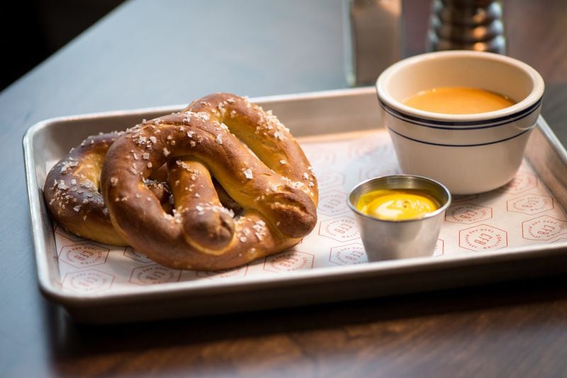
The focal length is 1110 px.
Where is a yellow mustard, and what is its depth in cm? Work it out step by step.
Location: (396, 204)
Edges: (356, 204), (438, 204)
Size in pixels = 438 - 356 = 82 px
Physical size ≈ 4.8 cm
Depth = focal length · physical size / size in pixels = 1110 · 4.8 / 82 = 65.0 cm
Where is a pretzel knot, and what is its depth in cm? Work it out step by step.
Location: (196, 199)
Edges: (103, 187), (315, 185)
Size in pixels = √((315 - 103)² + (187 - 185)²) = 212 px
Physical size ≈ 12.7 cm
Depth = focal length · physical size / size in pixels = 1110 · 12.7 / 212 = 66.5 cm
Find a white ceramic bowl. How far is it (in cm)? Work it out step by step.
Location: (461, 134)
Edges: (380, 107), (534, 126)
Size in pixels = √((534 - 380)² + (126 - 107)²) = 155 px
Physical size ≈ 9.9 cm
Depth = focal length · physical size / size in pixels = 1110 · 9.9 / 155 = 70.9 cm
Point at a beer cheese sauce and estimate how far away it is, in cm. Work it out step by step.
Location: (458, 100)
Edges: (404, 101), (513, 102)
Size in pixels = √((513 - 404)² + (102 - 101)²) = 109 px
Physical size ≈ 7.4 cm
Depth = focal length · physical size / size in pixels = 1110 · 7.4 / 109 = 75.4 cm
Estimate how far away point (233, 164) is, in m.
0.673
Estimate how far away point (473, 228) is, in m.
0.687
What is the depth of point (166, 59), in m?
0.993
